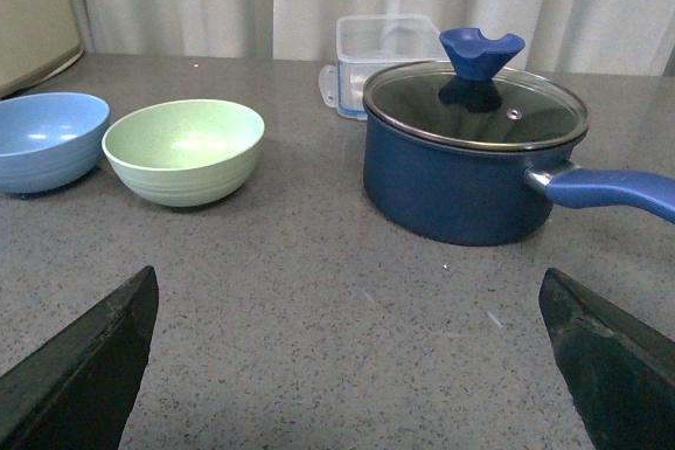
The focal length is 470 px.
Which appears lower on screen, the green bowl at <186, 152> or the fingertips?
the fingertips
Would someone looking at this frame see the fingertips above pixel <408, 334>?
yes
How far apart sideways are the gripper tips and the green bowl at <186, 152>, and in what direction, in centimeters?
11.9 centimeters to the left
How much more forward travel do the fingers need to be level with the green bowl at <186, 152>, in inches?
12.5 inches
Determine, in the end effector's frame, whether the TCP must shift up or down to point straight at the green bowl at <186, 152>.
down
